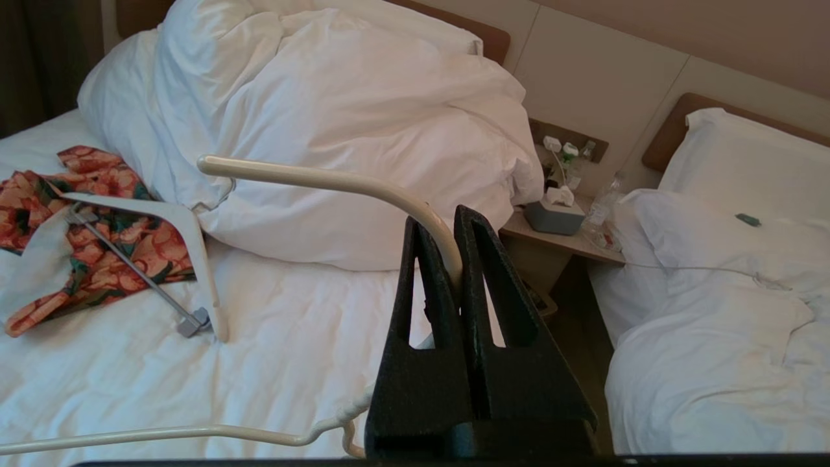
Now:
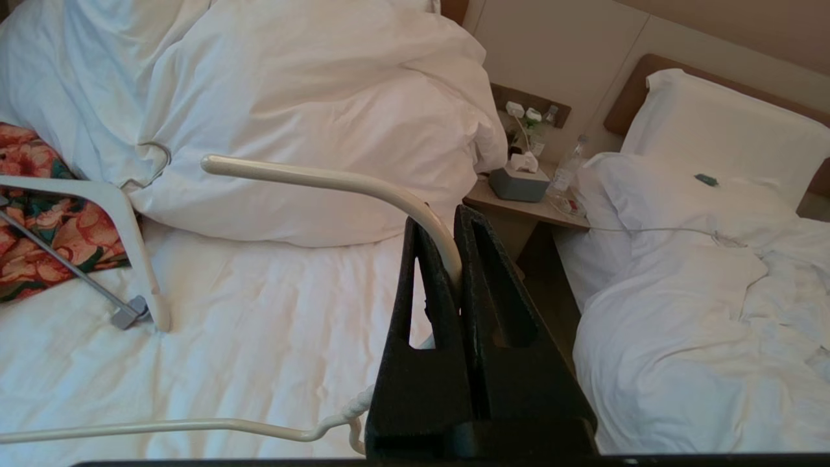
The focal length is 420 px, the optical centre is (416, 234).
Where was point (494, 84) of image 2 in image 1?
[532, 120]
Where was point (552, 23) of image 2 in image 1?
[591, 62]
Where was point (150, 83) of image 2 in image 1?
[222, 118]
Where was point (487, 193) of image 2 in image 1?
[522, 225]
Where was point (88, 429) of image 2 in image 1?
[157, 425]
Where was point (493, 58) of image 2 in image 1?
[532, 96]
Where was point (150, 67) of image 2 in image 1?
[224, 104]
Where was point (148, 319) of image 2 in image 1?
[208, 329]
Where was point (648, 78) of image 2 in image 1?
[688, 116]
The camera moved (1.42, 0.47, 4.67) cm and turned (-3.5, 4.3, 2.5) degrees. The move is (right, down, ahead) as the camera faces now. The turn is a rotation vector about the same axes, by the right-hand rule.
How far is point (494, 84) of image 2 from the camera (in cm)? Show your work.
In image 1: (532, 120)
Lens distortion: small
Without the rotation = (532, 120) rotated by (3.5, -4.3, -2.5) degrees = (495, 90)
Shift in y = 90 − 84 = 6 px, too small to triangulate
Depth ≈ 154.7 cm
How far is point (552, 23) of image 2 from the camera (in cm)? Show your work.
In image 1: (591, 62)
Lens distortion: small
Without the rotation = (591, 62) rotated by (3.5, -4.3, -2.5) degrees = (551, 30)
Shift in y = 30 − 23 = 7 px, too small to triangulate
Depth ≈ 142.1 cm
